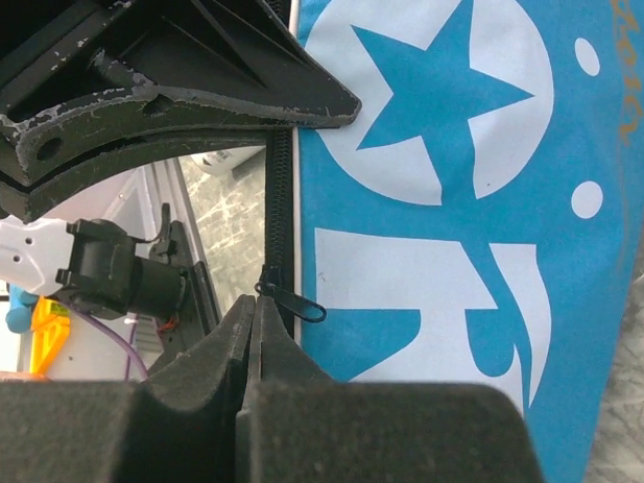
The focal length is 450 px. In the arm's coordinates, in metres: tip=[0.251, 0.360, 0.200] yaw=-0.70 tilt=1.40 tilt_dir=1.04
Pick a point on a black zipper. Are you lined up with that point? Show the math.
Black zipper: pixel (279, 273)
Going straight down, the gripper lands at: (489, 379)
Error right in the image ≈ 0.008 m, after correcting for the viewing angle (in raw pixels, the point is left of the landing spot)
Error up in the image ≈ 0.009 m
Image right, in the arm's axes = (cos(yaw), sin(yaw)) = (cos(-0.70), sin(-0.70)) = (0.765, -0.644)
Image up, in the arm's axes = (-sin(yaw), cos(yaw)) = (0.644, 0.765)
Move = error right × image right + error up × image up = 0.008 × (0.765, -0.644) + 0.009 × (0.644, 0.765) = (0.012, 0.002) m
Target = tip + move = (0.251, 0.360) + (0.012, 0.002) = (0.263, 0.362) m
Distance to move = √(0.012² + 0.002²) = 0.012 m
Lined up (within 0.02 m)? 0.012 < 0.02, so yes
